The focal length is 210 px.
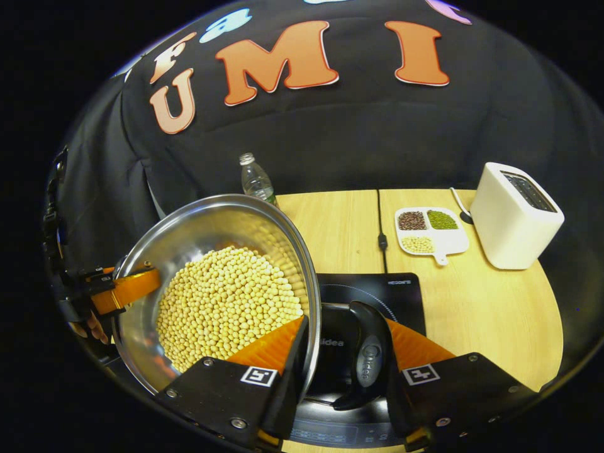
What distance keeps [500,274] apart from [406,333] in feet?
1.00

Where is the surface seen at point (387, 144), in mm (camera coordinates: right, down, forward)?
(215, -248, 453)

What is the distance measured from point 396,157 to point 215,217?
0.48 metres

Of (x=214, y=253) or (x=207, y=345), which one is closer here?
(x=207, y=345)

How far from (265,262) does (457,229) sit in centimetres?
36.0

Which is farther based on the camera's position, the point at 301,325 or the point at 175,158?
the point at 175,158

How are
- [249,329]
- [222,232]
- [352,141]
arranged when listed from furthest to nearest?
[352,141], [222,232], [249,329]

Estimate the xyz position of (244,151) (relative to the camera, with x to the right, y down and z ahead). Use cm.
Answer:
(-18.7, -26.1, 57.2)

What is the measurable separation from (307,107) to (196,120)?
34.9 cm

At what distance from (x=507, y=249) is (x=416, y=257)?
17.0cm

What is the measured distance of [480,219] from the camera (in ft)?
0.91

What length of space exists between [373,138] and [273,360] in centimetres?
53.7

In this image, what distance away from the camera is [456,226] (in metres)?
0.32

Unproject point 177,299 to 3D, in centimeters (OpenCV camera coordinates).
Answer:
(-16.6, 10.2, 20.7)

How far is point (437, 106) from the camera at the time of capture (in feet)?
1.06

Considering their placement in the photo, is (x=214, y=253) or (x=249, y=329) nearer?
(x=249, y=329)

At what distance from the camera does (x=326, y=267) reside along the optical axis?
346mm

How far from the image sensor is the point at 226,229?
0.23 metres

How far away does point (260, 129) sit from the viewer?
0.51 metres

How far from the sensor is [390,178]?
1.772ft

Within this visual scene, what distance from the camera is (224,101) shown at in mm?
433

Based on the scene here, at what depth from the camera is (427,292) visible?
0.25 m

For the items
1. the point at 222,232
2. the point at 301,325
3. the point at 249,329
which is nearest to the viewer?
the point at 301,325
